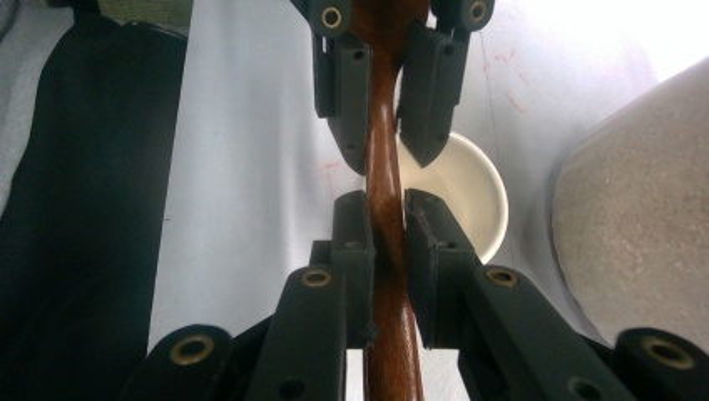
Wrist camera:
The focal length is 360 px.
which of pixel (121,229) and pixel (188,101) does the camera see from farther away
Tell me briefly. I'd go with pixel (121,229).
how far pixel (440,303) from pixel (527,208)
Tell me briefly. approx 18.7 cm
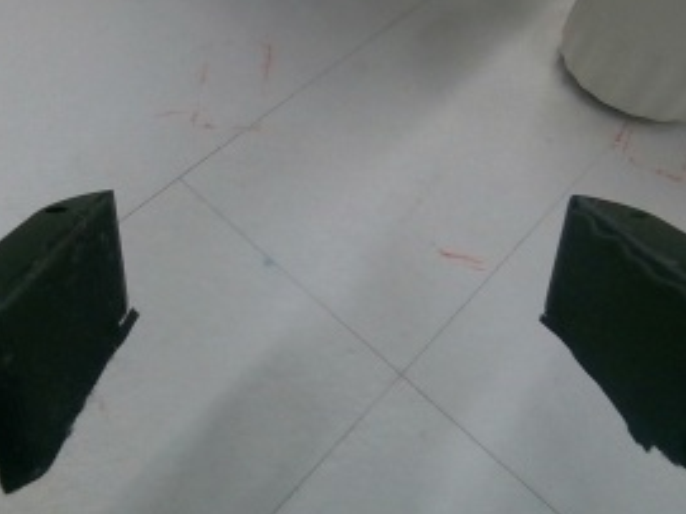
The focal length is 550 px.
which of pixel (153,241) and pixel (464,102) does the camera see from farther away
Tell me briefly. I'd go with pixel (464,102).
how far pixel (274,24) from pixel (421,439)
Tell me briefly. approx 16.2 cm
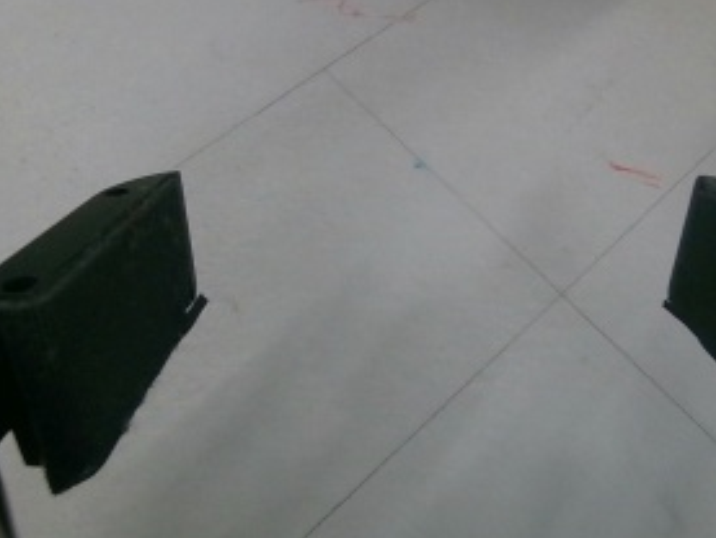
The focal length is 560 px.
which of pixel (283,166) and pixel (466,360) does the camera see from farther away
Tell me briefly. I'd go with pixel (283,166).
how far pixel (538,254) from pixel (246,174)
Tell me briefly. approx 7.8 cm
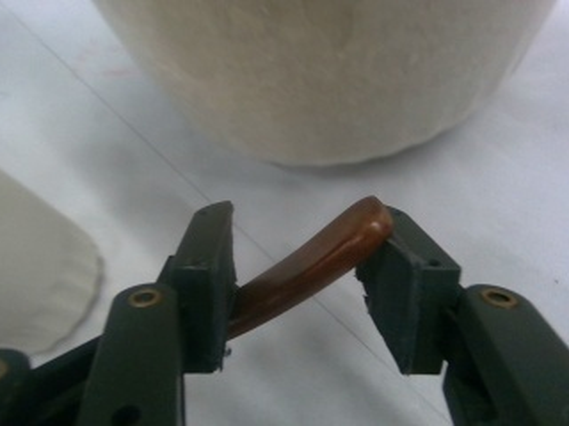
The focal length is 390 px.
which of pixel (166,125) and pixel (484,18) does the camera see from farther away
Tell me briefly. I'd go with pixel (166,125).
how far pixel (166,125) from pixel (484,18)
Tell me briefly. approx 15.5 cm
